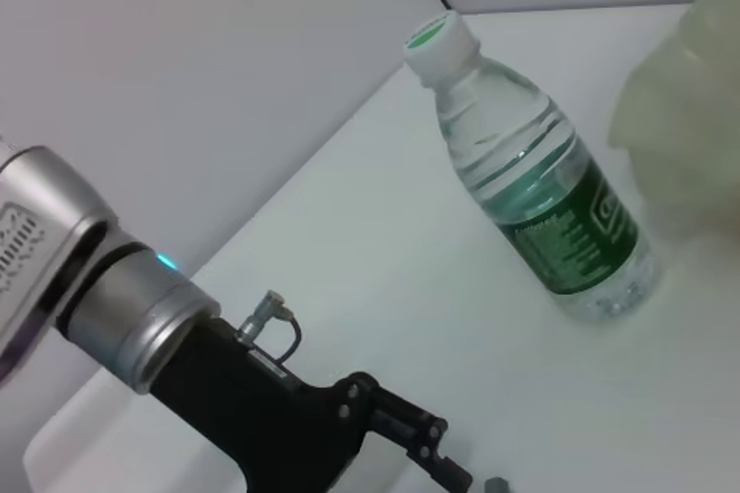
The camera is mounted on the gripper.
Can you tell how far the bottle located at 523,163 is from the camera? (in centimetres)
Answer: 44.0
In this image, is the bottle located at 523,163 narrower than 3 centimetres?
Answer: No.
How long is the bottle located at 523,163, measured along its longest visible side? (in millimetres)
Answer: 179
